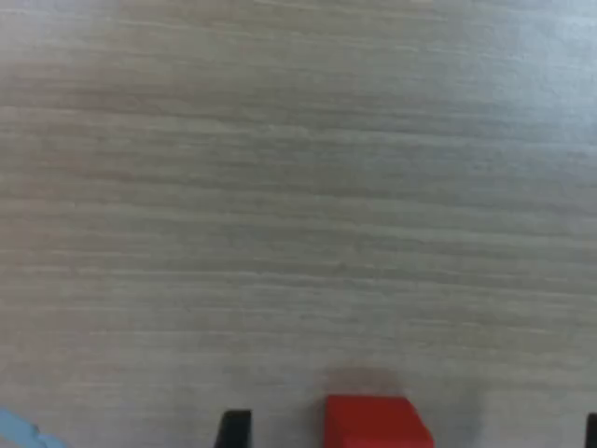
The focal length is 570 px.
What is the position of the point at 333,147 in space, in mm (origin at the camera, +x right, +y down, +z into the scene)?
(10, -22, 157)

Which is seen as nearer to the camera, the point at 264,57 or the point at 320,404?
the point at 264,57

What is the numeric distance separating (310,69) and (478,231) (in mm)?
66

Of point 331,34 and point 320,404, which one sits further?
point 320,404

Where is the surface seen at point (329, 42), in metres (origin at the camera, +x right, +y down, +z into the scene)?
(0.009, -0.049, 0.152)

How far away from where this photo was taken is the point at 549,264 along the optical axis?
6.67 inches

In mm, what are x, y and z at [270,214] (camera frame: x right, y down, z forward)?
(-7, -3, 159)

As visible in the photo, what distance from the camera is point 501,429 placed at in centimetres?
17.9

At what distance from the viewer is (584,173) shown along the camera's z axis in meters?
0.17

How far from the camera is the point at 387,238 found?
0.536 feet

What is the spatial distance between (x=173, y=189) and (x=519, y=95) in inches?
3.88

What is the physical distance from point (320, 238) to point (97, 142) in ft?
0.21

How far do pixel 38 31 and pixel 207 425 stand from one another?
117 millimetres

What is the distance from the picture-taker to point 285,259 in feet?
0.53

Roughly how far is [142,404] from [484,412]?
0.10 meters

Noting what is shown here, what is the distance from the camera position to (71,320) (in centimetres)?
16.0

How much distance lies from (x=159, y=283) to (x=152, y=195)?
0.03m

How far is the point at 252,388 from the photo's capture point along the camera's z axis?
168 mm

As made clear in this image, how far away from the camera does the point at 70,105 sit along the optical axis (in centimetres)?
14.9

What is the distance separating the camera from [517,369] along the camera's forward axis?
0.17 meters
